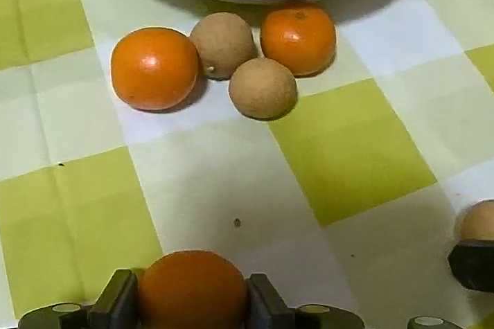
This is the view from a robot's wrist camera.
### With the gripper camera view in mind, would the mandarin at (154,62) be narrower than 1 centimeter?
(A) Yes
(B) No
(B)

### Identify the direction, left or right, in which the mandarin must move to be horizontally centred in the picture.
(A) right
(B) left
(A)

